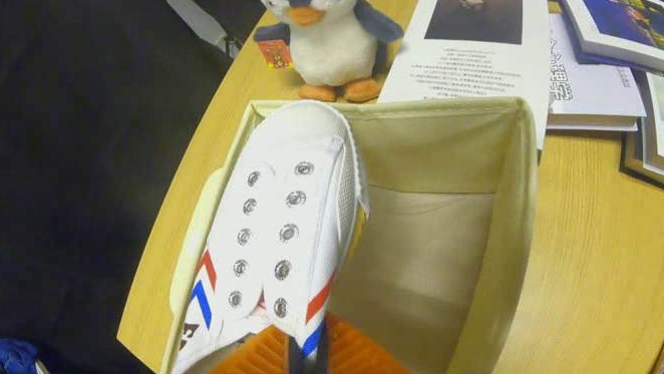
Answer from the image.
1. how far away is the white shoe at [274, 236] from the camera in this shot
approximately 14 centimetres
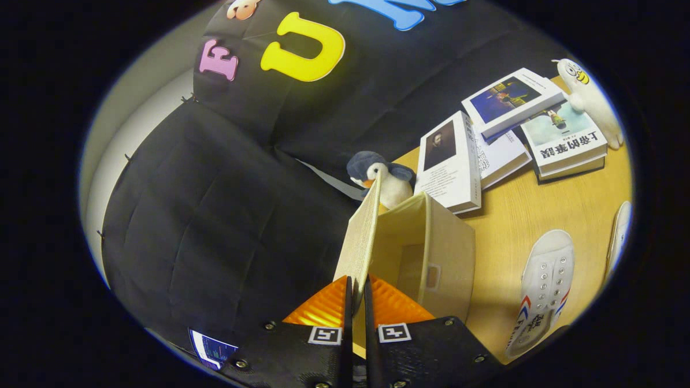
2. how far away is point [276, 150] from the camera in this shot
approximately 109 centimetres
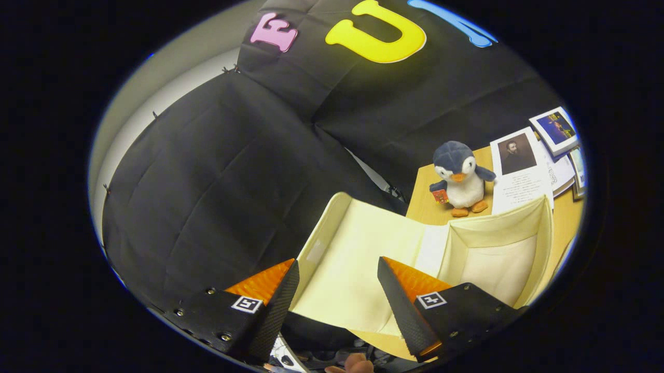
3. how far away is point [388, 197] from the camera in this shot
approximately 107 centimetres
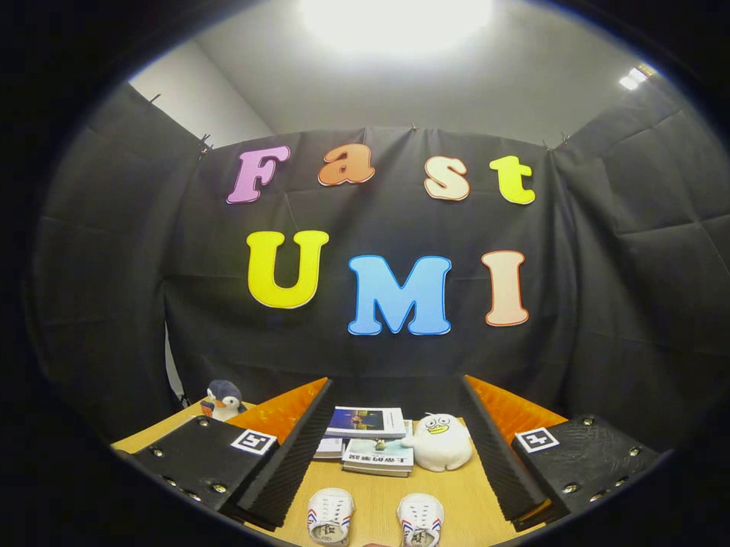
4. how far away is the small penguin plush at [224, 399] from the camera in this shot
approximately 53 centimetres
